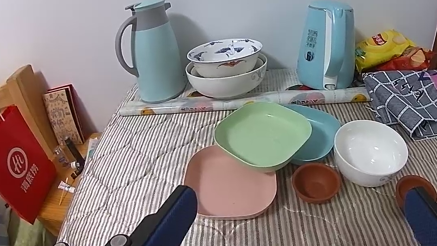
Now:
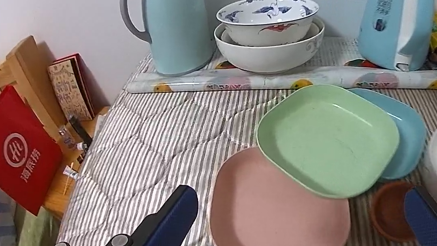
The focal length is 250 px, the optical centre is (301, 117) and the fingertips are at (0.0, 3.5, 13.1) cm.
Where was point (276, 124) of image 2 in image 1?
[228, 130]
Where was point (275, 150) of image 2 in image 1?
[227, 146]
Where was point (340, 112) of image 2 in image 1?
[272, 119]
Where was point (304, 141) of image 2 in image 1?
[247, 139]
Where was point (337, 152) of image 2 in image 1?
[270, 144]
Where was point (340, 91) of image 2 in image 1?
[273, 105]
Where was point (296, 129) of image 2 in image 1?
[241, 131]
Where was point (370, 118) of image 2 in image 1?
[293, 121]
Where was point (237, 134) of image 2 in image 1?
[203, 140]
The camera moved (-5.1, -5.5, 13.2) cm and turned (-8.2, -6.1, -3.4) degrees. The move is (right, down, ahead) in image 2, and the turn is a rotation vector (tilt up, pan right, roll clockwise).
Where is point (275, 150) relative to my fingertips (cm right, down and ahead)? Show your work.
Same point in image 1: (227, 146)
Lens distortion: small
Corrected for the turn = (227, 146) rotated by (8.2, 6.1, 3.4) degrees = (255, 106)
Disparity in y = 106 − 150 = -44 px
Pixels from centre = 106 − 117 = -11 px
Depth = (focal length × move down − pixels from centre × move ahead) / disparity = (250 × (-5.5) − (-11) × 13.2) / (-44) = (-1375 − (-145.2)) / (-44) = -1229.8 / (-44) = 27.9 cm
Right of the camera = (x − centre x) × depth / focal length = (275 − 301) × 27.9 / 250 = -2.9 cm
Down from the camera = (y − centre y) × depth / focal length = (150 − 117) × 27.9 / 250 = 3.7 cm
From the fingertips = (right, down, depth) − fingertips = (-2.9, 3.7, 27.9) − (0.0, 3.5, 13.1) = (-2.9, 0.2, 14.8) cm
Is that point where the fingertips would close? no
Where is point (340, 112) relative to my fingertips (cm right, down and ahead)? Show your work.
Same point in image 1: (272, 119)
Lens distortion: small
Corrected for the turn = (272, 119) rotated by (8.2, 6.1, 3.4) degrees = (300, 82)
Disparity in x = 300 − 340 = -40 px
Pixels from centre = 300 − 301 = -1 px
Depth = (focal length × move right − pixels from centre × move ahead) / disparity = (250 × (-5.1) − (-1) × 13.2) / (-40) = (-1275 − (-13.2)) / (-40) = -1261.8 / (-40) = 31.5 cm
Right of the camera = (x − centre x) × depth / focal length = (340 − 301) × 31.5 / 250 = 4.9 cm
Down from the camera = (y − centre y) × depth / focal length = (112 − 117) × 31.5 / 250 = -0.6 cm
From the fingertips = (right, down, depth) − fingertips = (4.9, -0.6, 31.5) − (0.0, 3.5, 13.1) = (4.9, -4.1, 18.4) cm
Is that point where the fingertips would close? no
